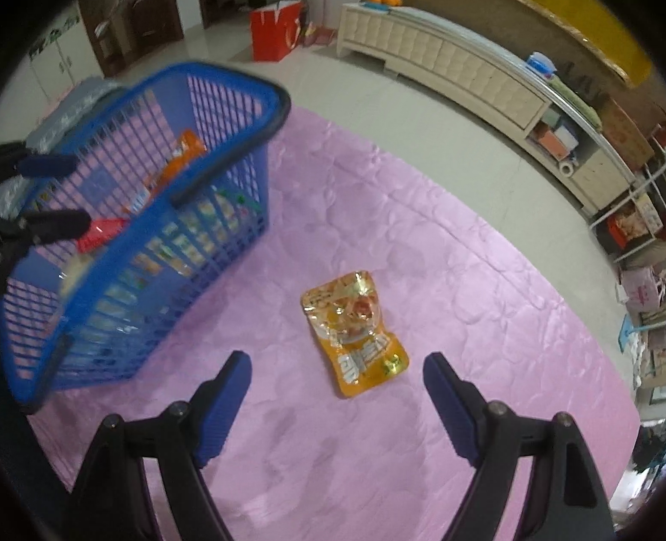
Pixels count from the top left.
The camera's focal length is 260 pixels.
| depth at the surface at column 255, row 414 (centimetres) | 17.3 |
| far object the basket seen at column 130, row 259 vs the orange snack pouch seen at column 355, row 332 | orange snack pouch |
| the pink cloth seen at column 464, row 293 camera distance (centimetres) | 22.2 |
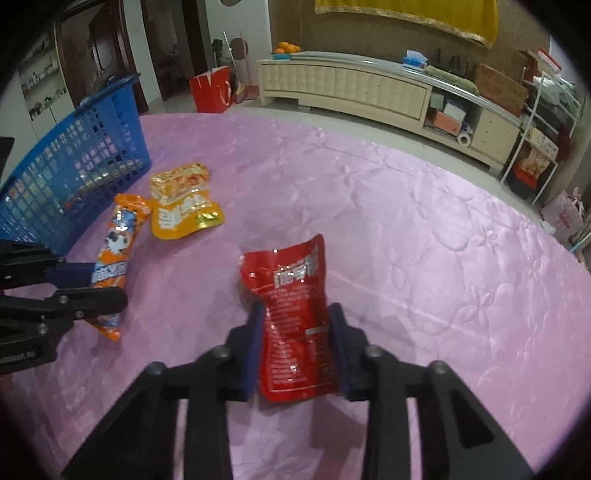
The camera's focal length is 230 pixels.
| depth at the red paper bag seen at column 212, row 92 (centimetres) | 123.6 |
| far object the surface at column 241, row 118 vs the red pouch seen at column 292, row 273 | surface at column 241, row 118 |
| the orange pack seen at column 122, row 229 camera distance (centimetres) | 12.2 |
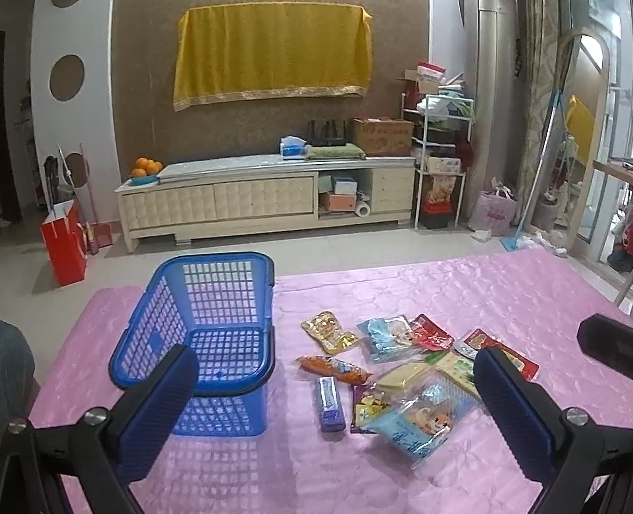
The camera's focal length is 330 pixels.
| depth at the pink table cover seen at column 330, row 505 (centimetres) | 27.3 |
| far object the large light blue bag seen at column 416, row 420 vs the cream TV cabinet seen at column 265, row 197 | cream TV cabinet |
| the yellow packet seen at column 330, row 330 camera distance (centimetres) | 52.6 |
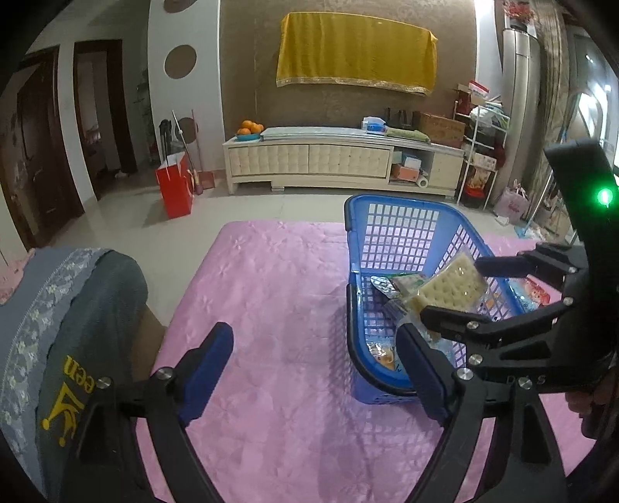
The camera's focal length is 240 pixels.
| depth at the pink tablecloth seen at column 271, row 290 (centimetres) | 35.7 |
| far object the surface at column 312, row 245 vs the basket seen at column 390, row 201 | surface at column 312, row 245 |
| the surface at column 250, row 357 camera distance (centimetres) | 27.0 |
